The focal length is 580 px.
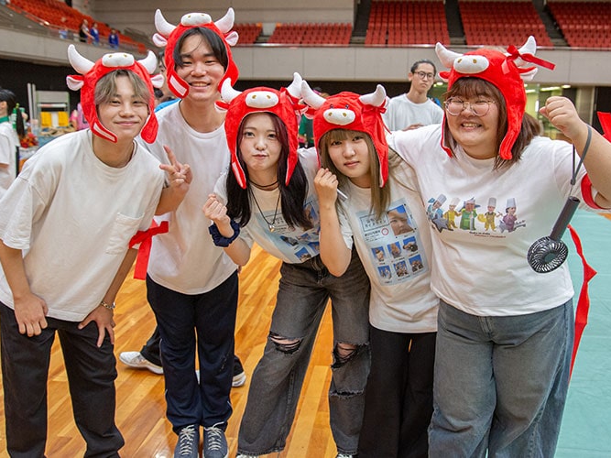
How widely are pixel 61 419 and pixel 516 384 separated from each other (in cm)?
223

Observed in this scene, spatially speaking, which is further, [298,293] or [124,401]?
[124,401]

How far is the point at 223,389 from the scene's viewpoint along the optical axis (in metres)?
2.70

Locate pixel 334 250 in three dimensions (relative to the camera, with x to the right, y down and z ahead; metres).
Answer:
(0.11, 0.08, 2.10)

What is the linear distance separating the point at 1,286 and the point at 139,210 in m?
0.59

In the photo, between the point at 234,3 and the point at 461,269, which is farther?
the point at 234,3

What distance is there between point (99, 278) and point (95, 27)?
55.3ft

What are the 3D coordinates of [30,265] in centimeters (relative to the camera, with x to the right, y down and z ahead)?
(-101, 13, 212)

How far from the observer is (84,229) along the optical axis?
82.4 inches

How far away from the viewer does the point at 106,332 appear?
229 cm

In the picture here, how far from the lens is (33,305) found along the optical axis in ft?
6.81

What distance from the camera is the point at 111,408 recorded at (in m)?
2.37

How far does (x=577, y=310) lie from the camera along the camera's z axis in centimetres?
218

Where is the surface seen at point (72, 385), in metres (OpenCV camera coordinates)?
(-0.93, 0.63, 2.31)

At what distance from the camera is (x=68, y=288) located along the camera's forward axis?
215 cm

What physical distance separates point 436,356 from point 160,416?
162cm

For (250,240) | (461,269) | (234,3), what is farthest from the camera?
(234,3)

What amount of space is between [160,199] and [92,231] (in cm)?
32

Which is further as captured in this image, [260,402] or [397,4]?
[397,4]

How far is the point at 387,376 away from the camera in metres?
2.24

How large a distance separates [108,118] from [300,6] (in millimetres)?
18193

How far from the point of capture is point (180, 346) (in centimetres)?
262

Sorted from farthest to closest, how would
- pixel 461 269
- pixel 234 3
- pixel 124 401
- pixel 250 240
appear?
1. pixel 234 3
2. pixel 124 401
3. pixel 250 240
4. pixel 461 269
